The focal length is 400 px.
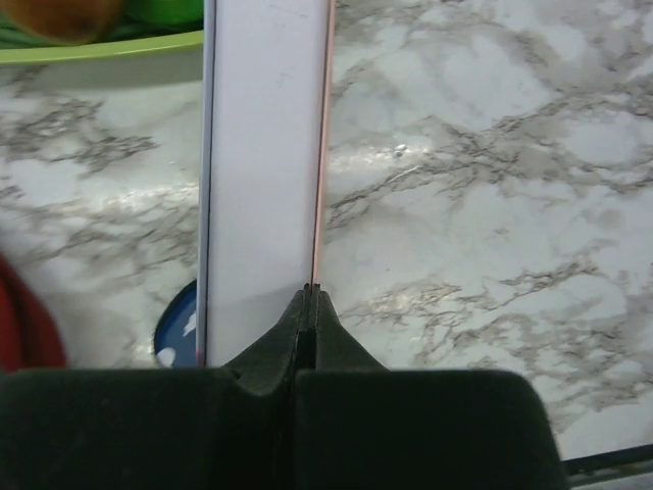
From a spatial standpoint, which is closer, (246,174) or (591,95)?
(246,174)

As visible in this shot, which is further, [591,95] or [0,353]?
[591,95]

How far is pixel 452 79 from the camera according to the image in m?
0.36

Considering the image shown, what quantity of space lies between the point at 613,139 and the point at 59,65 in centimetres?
50.5

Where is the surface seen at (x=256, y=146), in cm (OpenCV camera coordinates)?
(-2.9, -4.0, 15.9)

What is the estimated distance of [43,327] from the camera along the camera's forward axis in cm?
33.8

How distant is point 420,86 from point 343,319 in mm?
226

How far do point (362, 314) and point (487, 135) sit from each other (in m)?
0.20

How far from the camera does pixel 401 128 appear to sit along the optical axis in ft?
1.19

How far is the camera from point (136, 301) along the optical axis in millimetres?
362

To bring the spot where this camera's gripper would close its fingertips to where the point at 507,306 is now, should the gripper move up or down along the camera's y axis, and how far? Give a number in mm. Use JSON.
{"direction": "down", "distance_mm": 40}

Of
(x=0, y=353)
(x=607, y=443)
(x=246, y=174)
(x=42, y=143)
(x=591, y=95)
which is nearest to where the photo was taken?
(x=246, y=174)

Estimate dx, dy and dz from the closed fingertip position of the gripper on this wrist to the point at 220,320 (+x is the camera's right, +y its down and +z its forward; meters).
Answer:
(-0.042, 0.012, 0.027)

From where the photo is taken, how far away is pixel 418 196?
1.225 ft

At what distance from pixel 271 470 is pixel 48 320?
37.4 cm

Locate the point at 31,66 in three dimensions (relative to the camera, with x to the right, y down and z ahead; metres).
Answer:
(-0.247, -0.149, 0.327)

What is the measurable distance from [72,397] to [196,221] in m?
0.34

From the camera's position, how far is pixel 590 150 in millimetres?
382

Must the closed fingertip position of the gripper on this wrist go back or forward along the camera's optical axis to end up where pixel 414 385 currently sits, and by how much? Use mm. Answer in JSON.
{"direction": "back", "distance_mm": 116}

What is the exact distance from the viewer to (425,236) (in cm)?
37.9

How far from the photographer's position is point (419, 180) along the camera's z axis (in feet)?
1.22

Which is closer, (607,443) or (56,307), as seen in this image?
(56,307)

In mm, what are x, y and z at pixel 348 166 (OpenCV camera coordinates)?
(17, -73, 364)

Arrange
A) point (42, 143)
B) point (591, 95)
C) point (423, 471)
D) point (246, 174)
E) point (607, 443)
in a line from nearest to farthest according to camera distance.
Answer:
point (423, 471), point (246, 174), point (42, 143), point (591, 95), point (607, 443)

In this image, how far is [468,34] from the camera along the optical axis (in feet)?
1.17

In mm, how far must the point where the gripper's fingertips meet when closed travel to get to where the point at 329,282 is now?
228

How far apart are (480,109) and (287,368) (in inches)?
14.06
